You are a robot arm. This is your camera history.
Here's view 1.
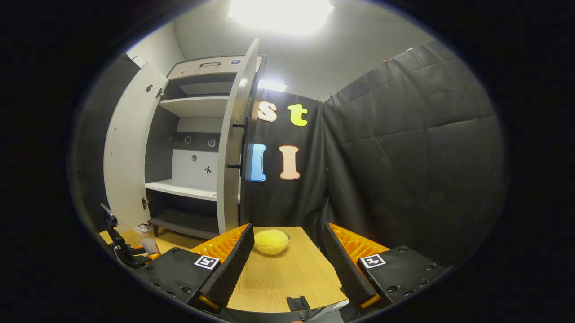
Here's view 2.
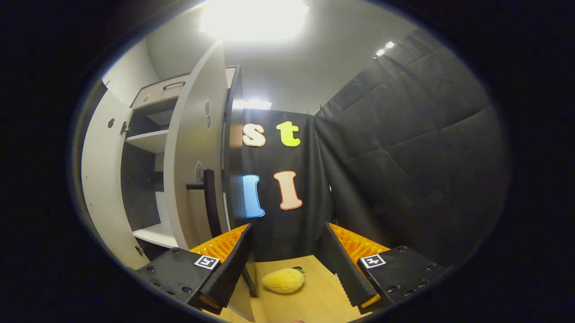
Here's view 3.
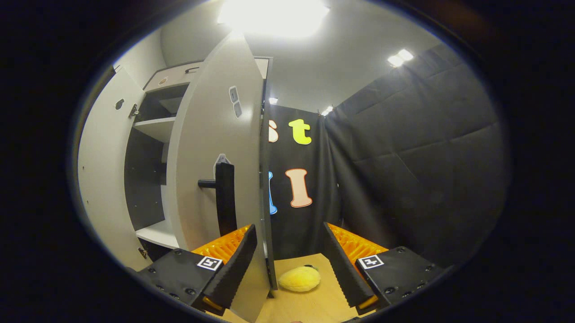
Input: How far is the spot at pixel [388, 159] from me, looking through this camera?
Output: 65.5cm
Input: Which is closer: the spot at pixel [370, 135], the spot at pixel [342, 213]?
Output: the spot at pixel [370, 135]
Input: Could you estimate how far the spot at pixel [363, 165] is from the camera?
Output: 84.5cm
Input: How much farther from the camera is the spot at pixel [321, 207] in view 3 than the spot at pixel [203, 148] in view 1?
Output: 22.6cm
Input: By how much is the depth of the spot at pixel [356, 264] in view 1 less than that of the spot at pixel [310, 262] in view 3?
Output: 66.0cm
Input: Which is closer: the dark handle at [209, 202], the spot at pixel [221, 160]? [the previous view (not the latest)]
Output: the dark handle at [209, 202]
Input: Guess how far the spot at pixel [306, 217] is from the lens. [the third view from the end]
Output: 113.1cm
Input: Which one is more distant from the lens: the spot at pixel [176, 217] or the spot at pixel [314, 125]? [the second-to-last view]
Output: the spot at pixel [314, 125]
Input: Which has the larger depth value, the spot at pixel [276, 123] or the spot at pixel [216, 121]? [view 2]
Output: the spot at pixel [276, 123]
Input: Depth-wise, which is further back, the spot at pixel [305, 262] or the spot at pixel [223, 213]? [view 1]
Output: the spot at pixel [305, 262]
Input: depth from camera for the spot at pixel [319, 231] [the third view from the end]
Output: 108.1cm
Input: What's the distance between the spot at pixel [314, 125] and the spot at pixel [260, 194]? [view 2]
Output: 84.7cm
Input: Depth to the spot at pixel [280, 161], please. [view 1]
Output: 110.6cm
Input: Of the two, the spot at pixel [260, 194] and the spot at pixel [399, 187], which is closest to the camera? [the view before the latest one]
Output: the spot at pixel [399, 187]
